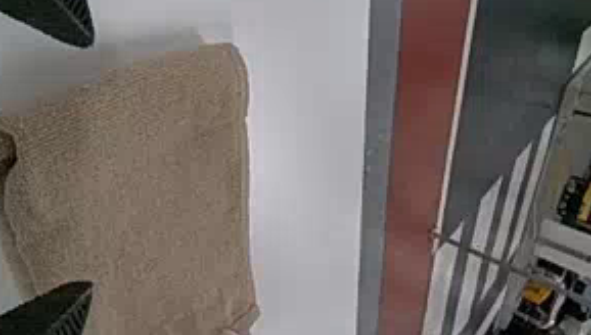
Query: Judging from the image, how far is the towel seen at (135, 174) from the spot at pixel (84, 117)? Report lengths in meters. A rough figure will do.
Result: 0.05
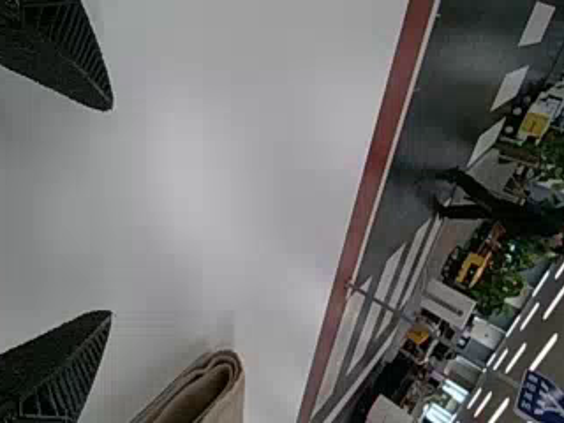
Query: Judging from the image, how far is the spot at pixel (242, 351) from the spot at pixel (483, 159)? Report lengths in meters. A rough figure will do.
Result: 7.40
